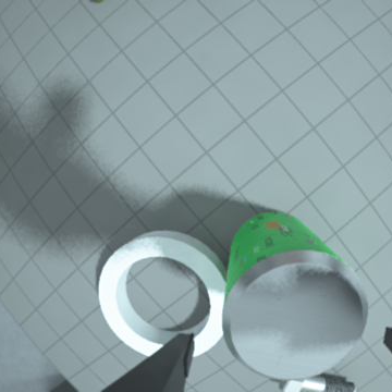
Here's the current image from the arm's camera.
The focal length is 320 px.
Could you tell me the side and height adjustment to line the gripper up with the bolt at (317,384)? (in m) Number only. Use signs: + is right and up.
[0.045, -0.112]
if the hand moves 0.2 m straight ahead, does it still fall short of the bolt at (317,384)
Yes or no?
No.
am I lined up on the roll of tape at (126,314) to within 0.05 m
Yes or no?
No.
